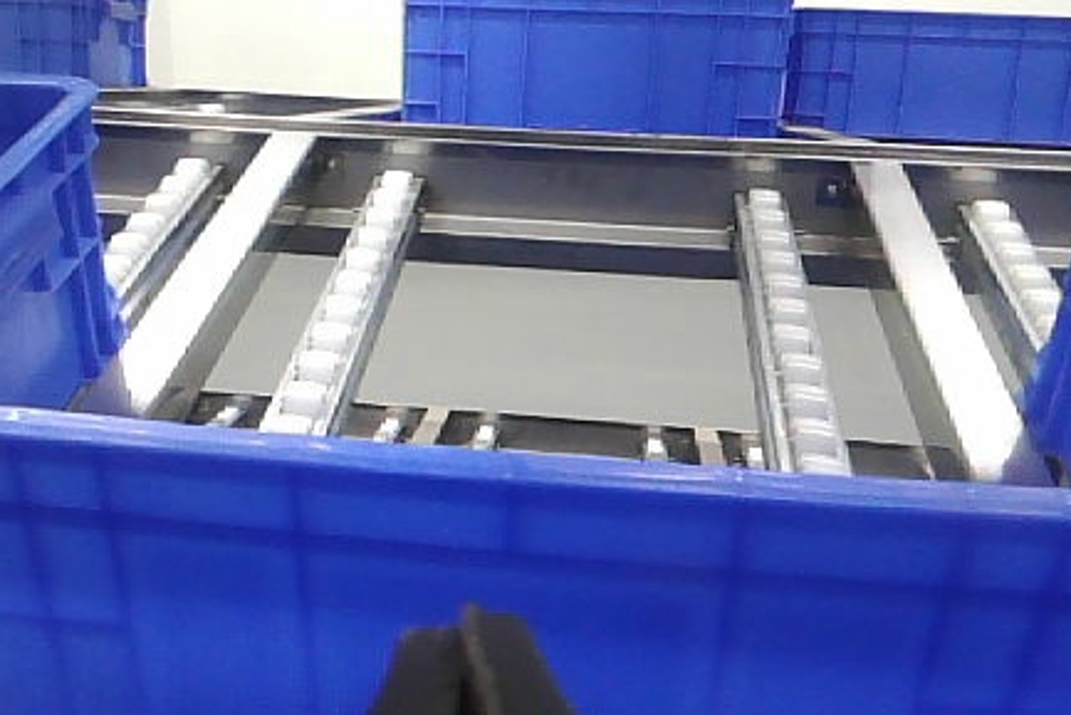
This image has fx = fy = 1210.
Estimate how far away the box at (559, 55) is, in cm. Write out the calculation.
Physical size ≈ 41.8 cm
Edges: (407, 51), (785, 62)
Size in pixels = √((785 - 407)² + (62 - 51)²) = 378 px
Depth = focal length × physical size / size in pixels = 1210 × 41.8 / 378 = 133.8 cm
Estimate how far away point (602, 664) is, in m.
0.408
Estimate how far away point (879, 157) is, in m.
1.013
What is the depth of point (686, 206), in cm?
102.4
